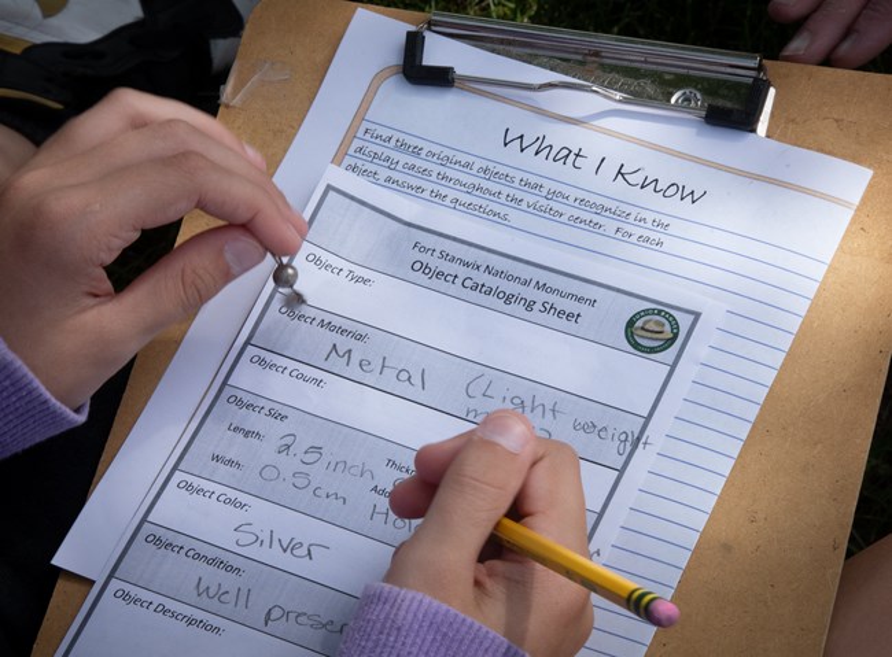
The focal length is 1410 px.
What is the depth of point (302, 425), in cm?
56.7
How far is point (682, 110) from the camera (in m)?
0.581
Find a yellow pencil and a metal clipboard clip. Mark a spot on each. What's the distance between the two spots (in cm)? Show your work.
Yellow pencil: pixel (586, 574), depth ≈ 47.3 cm
Metal clipboard clip: pixel (608, 67), depth ≈ 59.4 cm
Offset across the image ≈ 19.3 cm
Depth offset = 59.4 − 47.3 = 12.1 cm
Total distance = √(offset across the image² + depth offset²) = √(19.3² + 12.1²) = 22.8 cm
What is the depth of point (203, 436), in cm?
57.1
